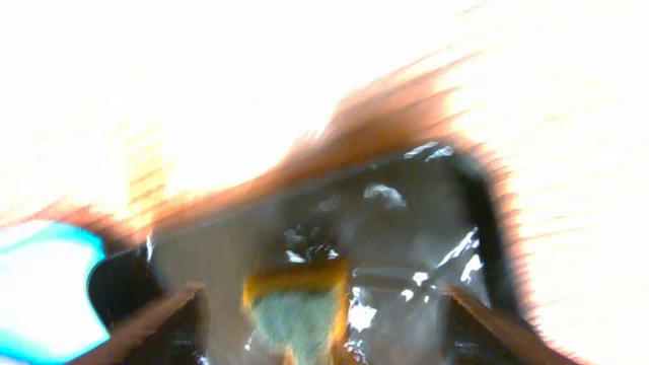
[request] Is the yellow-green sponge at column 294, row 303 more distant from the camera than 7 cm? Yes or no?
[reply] yes
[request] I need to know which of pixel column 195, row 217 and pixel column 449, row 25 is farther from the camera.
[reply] pixel column 195, row 217
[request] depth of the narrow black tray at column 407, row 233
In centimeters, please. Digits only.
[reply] 17.2
